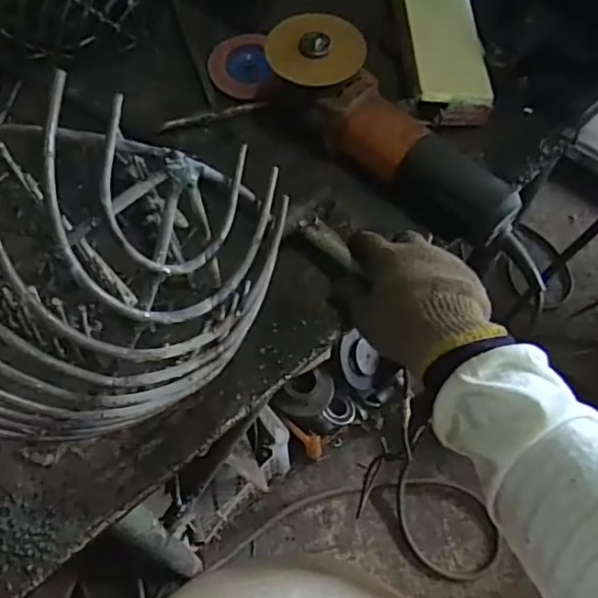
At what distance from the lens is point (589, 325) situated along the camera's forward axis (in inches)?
60.13

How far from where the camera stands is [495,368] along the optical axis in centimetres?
39.3

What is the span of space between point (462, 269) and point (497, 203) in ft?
0.280

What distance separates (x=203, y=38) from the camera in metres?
0.713

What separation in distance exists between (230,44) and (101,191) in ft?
1.703

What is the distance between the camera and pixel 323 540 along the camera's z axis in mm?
1279

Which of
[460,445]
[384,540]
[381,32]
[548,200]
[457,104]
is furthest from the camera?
[548,200]

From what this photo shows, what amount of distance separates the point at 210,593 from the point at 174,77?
1.781ft

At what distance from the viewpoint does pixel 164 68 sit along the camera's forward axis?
68.2cm

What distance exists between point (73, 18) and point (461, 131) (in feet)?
1.388

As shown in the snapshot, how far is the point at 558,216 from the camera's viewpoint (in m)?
1.674

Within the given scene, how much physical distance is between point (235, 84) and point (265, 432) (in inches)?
29.29

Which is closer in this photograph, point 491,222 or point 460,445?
point 460,445

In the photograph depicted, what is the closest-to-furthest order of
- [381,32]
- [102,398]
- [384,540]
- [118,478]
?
[102,398] < [118,478] < [381,32] < [384,540]

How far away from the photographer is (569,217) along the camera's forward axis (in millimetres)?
1666

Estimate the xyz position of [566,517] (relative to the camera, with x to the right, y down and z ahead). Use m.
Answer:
(0.152, 0.125, 0.344)

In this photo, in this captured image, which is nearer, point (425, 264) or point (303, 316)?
point (425, 264)

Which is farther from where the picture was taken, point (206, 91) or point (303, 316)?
point (206, 91)

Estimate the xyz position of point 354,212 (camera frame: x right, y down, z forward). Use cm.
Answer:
(5.3, -8.4, 59.0)

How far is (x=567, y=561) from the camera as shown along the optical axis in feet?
1.112

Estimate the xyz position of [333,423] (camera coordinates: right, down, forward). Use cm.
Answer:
(7.5, 26.9, 128.6)

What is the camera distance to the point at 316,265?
0.564 m

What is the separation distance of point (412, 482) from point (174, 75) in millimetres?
991
